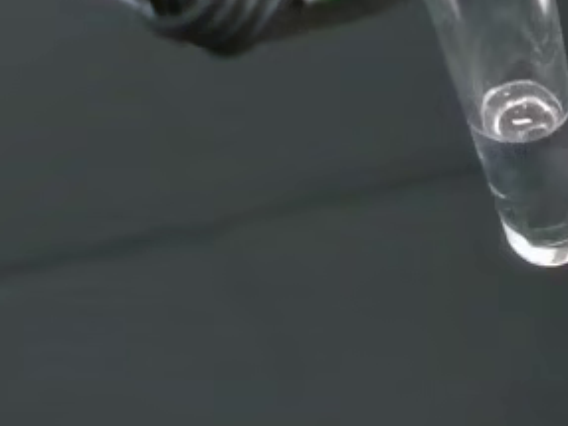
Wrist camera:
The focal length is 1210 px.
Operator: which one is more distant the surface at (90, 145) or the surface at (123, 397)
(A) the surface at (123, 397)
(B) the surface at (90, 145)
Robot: (B) the surface at (90, 145)
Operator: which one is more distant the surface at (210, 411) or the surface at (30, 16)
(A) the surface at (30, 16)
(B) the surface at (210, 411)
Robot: (A) the surface at (30, 16)
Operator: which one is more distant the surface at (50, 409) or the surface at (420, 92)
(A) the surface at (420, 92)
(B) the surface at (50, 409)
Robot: (A) the surface at (420, 92)
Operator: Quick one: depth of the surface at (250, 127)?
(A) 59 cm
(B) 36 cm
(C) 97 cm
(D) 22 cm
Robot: (A) 59 cm
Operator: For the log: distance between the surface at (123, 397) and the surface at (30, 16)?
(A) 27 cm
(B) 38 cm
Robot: (A) 27 cm
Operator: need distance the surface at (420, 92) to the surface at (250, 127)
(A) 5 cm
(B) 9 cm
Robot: (B) 9 cm
